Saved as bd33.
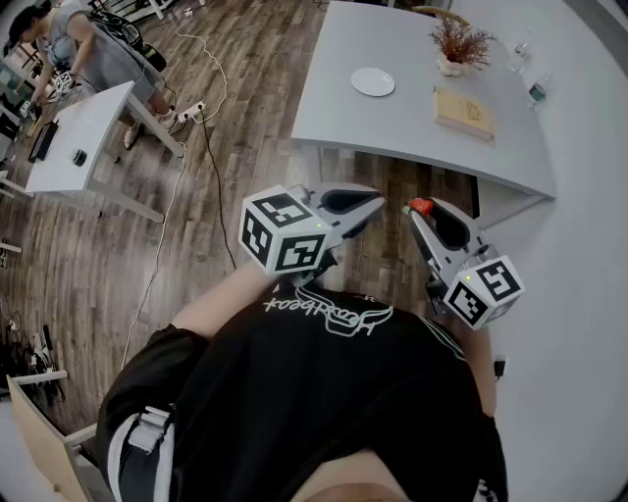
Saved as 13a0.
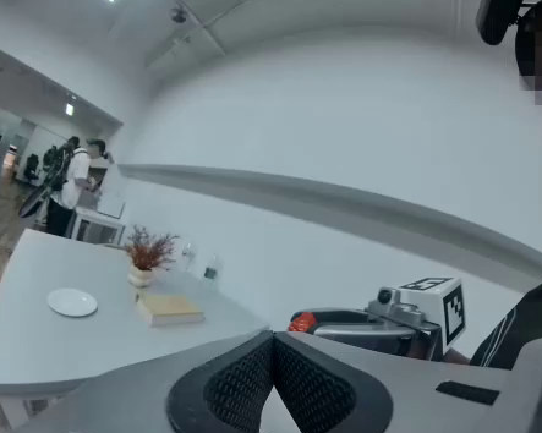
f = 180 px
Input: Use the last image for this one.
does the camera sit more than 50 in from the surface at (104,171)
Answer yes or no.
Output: yes
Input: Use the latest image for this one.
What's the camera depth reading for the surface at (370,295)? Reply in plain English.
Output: Looking through the camera, the surface at (370,295) is about 28.0 in away.
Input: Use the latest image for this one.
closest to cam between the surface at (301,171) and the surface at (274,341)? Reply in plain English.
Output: In the depth comparison of the surface at (301,171) and the surface at (274,341), the closer one is the surface at (274,341).
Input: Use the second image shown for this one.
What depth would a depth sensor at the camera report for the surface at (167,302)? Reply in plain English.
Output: Looking through the camera, the surface at (167,302) is about 22.4 in away.
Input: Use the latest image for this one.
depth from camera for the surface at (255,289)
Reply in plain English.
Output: The estimated depth of the surface at (255,289) from the camera is 37.7 in.
